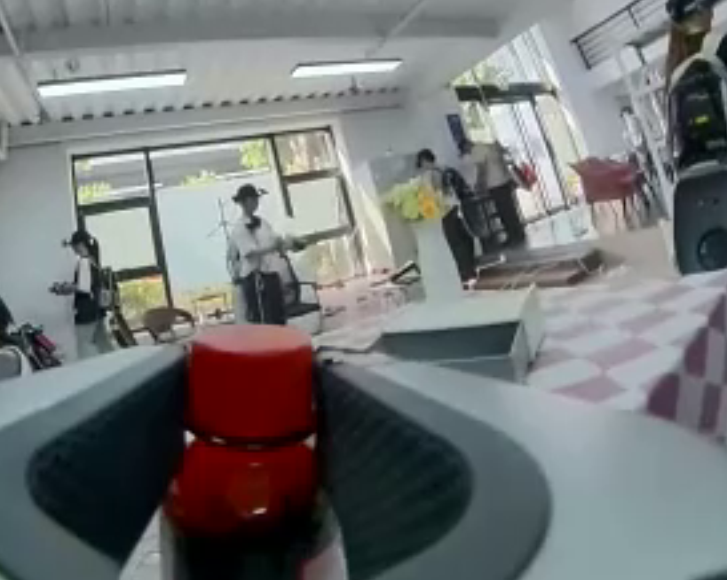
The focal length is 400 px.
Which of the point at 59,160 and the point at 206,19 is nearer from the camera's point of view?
the point at 206,19

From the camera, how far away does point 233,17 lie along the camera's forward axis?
2558 mm

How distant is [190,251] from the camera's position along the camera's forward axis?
14.760ft

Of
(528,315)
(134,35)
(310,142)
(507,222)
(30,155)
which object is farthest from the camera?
(507,222)

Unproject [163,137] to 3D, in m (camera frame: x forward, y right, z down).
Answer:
(4.143, -2.357, -1.741)

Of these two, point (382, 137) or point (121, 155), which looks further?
point (382, 137)

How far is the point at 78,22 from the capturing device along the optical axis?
1.928 meters

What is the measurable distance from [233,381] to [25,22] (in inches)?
129.47

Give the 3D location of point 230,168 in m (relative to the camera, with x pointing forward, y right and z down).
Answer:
(4.611, -1.611, -1.442)

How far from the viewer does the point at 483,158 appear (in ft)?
18.504

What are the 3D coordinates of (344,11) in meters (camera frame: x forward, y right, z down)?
(3.041, -0.048, -2.432)

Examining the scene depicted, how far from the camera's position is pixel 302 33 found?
2.871 meters

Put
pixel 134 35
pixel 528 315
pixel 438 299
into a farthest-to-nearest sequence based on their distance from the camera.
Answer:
pixel 134 35 > pixel 438 299 > pixel 528 315

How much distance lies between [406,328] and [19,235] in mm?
4619

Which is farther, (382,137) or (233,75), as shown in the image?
(382,137)

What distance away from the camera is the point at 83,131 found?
3579mm

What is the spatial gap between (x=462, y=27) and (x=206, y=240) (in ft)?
12.528

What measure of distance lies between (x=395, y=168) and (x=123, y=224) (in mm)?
3482

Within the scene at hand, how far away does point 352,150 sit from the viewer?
5042mm

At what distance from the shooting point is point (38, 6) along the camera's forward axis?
1605mm

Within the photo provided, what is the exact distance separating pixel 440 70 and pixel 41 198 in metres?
5.184

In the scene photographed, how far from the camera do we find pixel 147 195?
419.1 centimetres

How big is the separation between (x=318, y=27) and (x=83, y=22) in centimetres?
198.5
